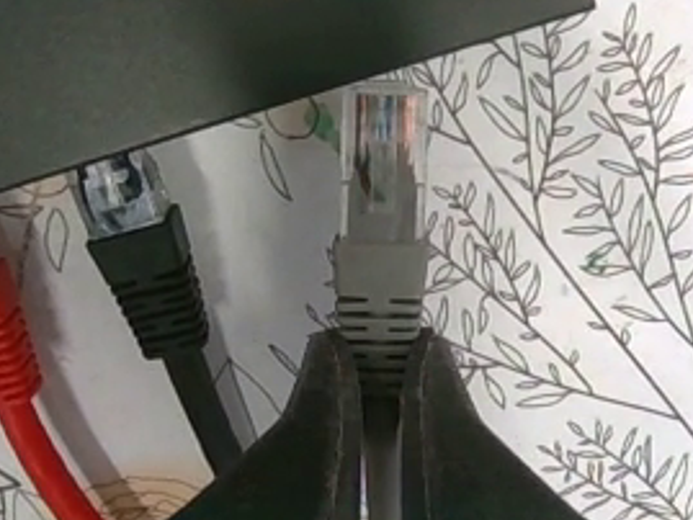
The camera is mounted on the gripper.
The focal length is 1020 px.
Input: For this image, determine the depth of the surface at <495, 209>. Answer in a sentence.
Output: The distance between the camera and the surface at <495, 209> comes out to 16.4 cm.
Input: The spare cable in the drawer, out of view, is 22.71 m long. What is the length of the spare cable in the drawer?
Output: 22.71 m
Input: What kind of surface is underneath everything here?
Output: It is a white surface printed with line drawings of leafy branches.
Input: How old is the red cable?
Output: I can't tell from the photo.
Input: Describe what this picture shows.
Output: A gripper holds a grey network cable by its clear-tipped plug near the edge of a dark box, with a black cable plugged in beside it and a red cable at the left.
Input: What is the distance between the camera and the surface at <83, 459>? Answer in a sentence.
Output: From the lens, the surface at <83, 459> is about 18.1 cm away.
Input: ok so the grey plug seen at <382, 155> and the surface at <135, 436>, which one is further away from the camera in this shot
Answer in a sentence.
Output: Of the grey plug seen at <382, 155> and the surface at <135, 436>, the one farther from the camera is the surface at <135, 436>.
